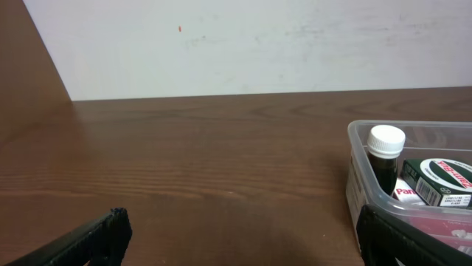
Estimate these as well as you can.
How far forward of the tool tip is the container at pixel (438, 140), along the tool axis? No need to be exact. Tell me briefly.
Approx. 7 inches.
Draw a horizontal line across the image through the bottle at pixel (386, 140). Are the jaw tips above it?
No.
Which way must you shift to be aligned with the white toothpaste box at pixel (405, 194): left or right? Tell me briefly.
Looks like right.
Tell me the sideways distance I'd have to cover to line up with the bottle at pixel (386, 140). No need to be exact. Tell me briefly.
Probably 5 inches right.
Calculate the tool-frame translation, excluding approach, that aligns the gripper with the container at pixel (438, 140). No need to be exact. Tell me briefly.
Go 9 inches right and 2 inches down.
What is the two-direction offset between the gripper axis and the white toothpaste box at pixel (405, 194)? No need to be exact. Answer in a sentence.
It's 7 inches right and 4 inches down in the gripper's frame.
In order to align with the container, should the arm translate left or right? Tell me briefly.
Looks like right.
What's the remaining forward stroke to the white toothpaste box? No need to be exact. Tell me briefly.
5 inches ahead.
